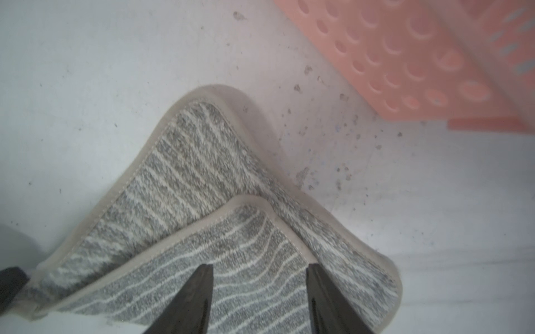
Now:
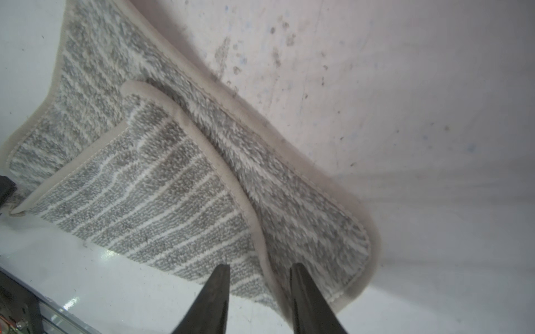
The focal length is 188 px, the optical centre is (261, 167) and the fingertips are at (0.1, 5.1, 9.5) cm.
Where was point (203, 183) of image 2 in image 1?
[288, 261]
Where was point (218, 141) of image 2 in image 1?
[300, 230]
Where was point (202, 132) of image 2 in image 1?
[287, 223]
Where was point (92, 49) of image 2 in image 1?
[189, 154]
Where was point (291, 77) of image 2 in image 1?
[346, 197]
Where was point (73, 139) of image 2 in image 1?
[143, 225]
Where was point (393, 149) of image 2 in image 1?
[398, 242]
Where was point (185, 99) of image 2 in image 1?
[275, 200]
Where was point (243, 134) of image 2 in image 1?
[322, 226]
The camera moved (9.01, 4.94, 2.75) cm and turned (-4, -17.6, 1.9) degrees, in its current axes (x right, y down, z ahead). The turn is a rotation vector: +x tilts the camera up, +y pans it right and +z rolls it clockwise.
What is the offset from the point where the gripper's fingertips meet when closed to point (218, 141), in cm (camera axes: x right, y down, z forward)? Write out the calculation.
In image 1: (300, 230)
Lens distortion: small
Corrected for the turn = (300, 230) rotated by (4, 17.6, -1.9) degrees = (367, 220)
Shift in x = 367 - 218 = 149 px
Pixels from centre = 367 - 261 = 106 px
Depth = (focal length * move right - pixels from centre * move ahead) / shift = (188 * 9.01 - 106 * 2.75) / 149 = (1693.88 - 291.5) / 149 = 1402.38 / 149 = 9.4 cm
Right of the camera = (x - centre x) * depth / focal length = (218 - 261) * 9.4 / 188 = -2.1 cm
Down from the camera = (y - centre y) * depth / focal length = (141 - 167) * 9.4 / 188 = -1.3 cm
Offset = (right, down, depth) - fingertips = (-2.1, -1.3, 9.4) - (0.1, 5.1, 9.5) = (-2.2, -6.4, -0.1) cm
Is that point where the fingertips would close? no
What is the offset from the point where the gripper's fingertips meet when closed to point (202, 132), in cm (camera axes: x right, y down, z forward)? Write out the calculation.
In image 1: (287, 223)
Lens distortion: small
Corrected for the turn = (287, 223) rotated by (4, 17.6, -1.9) degrees = (351, 212)
Shift in x = 351 - 202 = 149 px
Pixels from centre = 351 - 261 = 90 px
Depth = (focal length * move right - pixels from centre * move ahead) / shift = (188 * 9.01 - 90 * 2.75) / 149 = (1693.88 - 247.5) / 149 = 1446.38 / 149 = 9.7 cm
Right of the camera = (x - centre x) * depth / focal length = (202 - 261) * 9.7 / 188 = -3.0 cm
Down from the camera = (y - centre y) * depth / focal length = (132 - 167) * 9.7 / 188 = -1.8 cm
Offset = (right, down, depth) - fingertips = (-3.0, -1.8, 9.7) - (0.1, 5.1, 9.5) = (-3.1, -6.9, 0.2) cm
Is that point where the fingertips would close? no
